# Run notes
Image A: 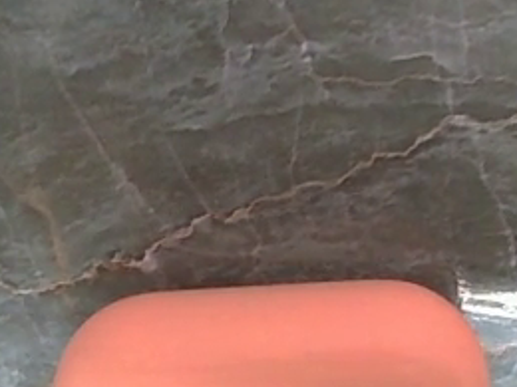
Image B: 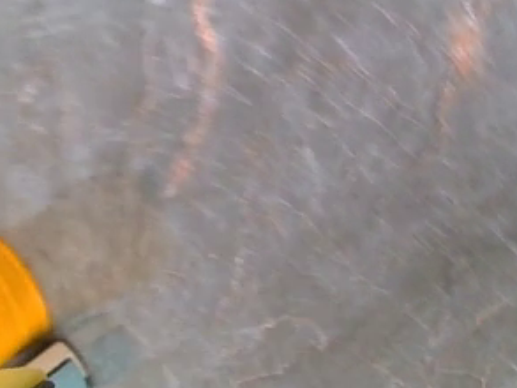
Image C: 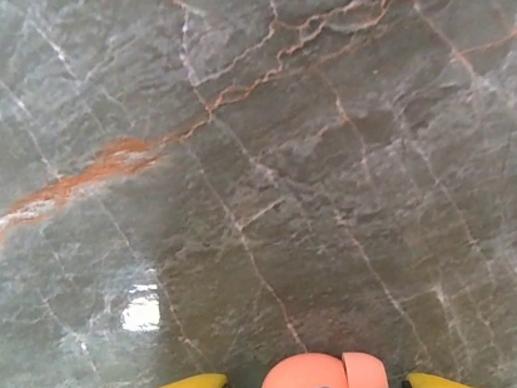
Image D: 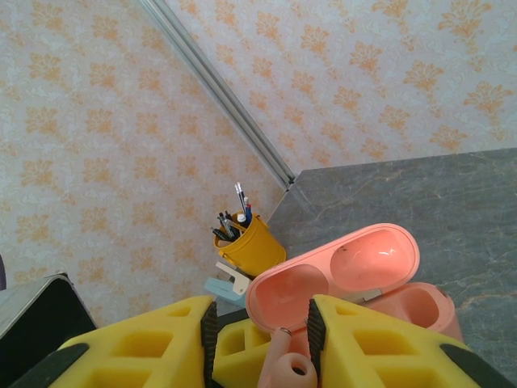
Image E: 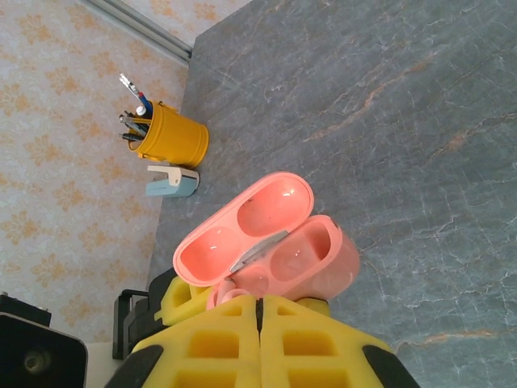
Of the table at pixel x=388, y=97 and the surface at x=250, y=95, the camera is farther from the surface at x=250, y=95.
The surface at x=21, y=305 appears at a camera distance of 12 cm.
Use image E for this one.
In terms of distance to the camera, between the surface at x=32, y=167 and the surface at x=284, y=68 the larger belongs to the surface at x=32, y=167.
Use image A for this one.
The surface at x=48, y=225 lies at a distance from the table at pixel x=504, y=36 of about 7 cm.
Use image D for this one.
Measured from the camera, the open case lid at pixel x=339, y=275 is 11 cm away.
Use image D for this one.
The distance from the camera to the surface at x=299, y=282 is 11 cm.
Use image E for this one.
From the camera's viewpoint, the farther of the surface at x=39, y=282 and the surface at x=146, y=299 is the surface at x=39, y=282.
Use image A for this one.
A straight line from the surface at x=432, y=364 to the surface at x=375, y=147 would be 3 cm long.
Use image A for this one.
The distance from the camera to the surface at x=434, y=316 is 10 cm.
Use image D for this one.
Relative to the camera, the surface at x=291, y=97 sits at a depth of 68 cm.
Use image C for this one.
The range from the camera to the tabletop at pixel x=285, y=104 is 8 cm.
